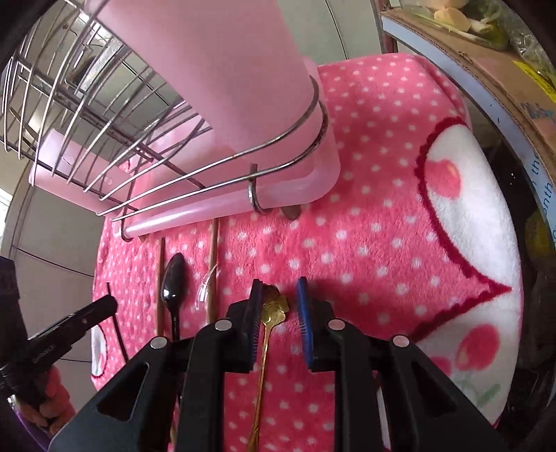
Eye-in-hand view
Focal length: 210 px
Query: Tell me the distance from the viewpoint to the spot at 213,63. Answer in cm. Format: JSON
Result: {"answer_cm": 6}
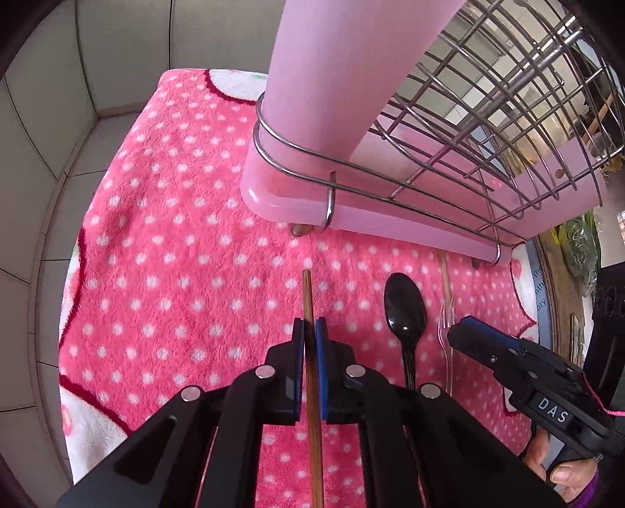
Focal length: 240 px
Query: Tell me the distance from the viewpoint to the spot at 255,464. Answer in cm. Format: JSON
Result: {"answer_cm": 5}
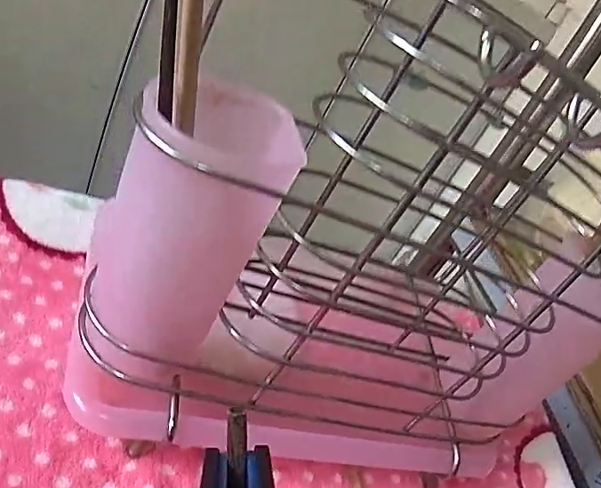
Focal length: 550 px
Query: Tell me the distance from the viewpoint to the spot at 60,142. Answer in cm. Format: JSON
Result: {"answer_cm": 95}
